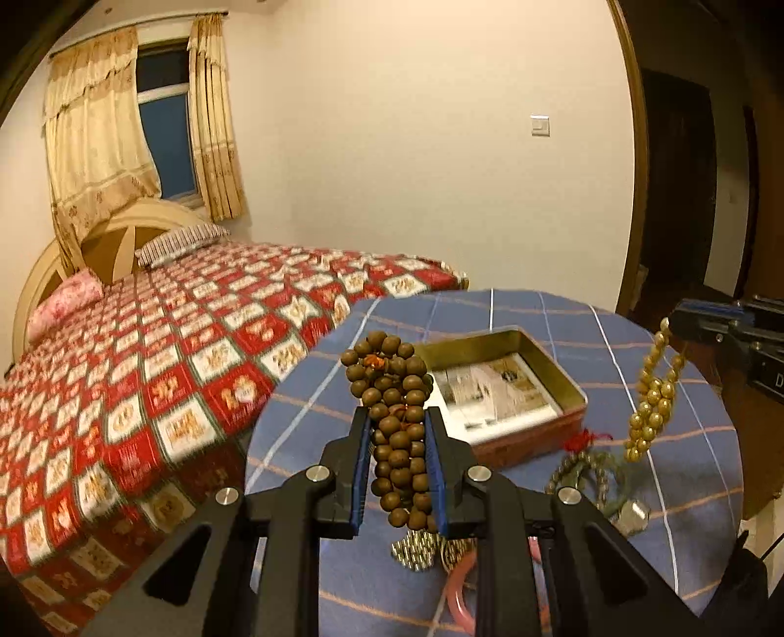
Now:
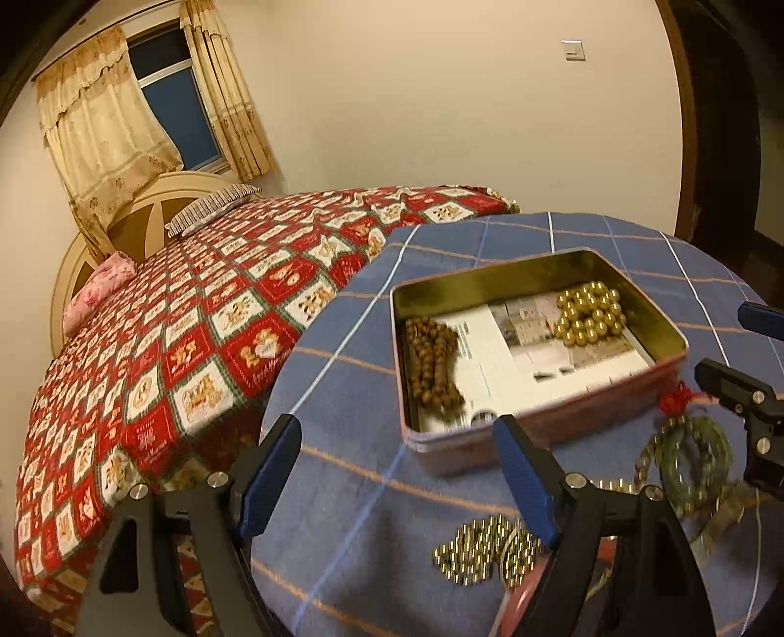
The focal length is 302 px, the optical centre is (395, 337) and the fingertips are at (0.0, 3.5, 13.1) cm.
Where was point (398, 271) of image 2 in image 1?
[359, 339]
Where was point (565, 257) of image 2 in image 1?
[496, 335]
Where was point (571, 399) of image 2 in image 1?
[490, 439]
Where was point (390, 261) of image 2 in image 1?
[353, 329]
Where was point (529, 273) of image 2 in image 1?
[466, 347]
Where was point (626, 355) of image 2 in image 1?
[541, 409]
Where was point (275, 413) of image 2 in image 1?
[259, 447]
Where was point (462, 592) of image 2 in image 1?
[415, 575]
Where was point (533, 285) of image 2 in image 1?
[469, 357]
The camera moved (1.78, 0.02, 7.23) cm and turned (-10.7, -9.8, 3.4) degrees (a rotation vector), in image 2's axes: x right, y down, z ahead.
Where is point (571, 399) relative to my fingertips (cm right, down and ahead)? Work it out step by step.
In image 1: (490, 439)
Lens distortion: too large to triangulate
Depth ~ 13.6 cm
Right of the camera ~ 9.2 cm
Down from the camera ~ 3.2 cm
From the fingertips = (right, down, depth) - fingertips = (9.2, 3.2, 13.6) - (0.0, 3.5, 13.1) = (9.2, -0.3, 0.5) cm
Between the fingers? no
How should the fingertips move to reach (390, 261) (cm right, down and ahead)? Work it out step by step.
In image 1: (353, 329)
Lens distortion: small
Corrected for the turn = (353, 329) rotated by (10.7, 9.8, -3.4) degrees = (403, 273)
Parallax in x = 403 - 390 = 13 px
Pixels from centre = 403 - 395 = 8 px
Depth = (focal length * move right - pixels from centre * move ahead) / parallax = (302 * 1.78 - 8 * 7.23) / 13 = (537.56 - 57.84) / 13 = 479.72 / 13 = 36.9 cm
Right of the camera ~ -0.5 cm
Down from the camera ~ -9.5 cm
From the fingertips = (right, down, depth) - fingertips = (-0.5, -9.5, 36.9) - (0.0, 3.5, 13.1) = (-0.5, -13.0, 23.8) cm
Between the fingers? no
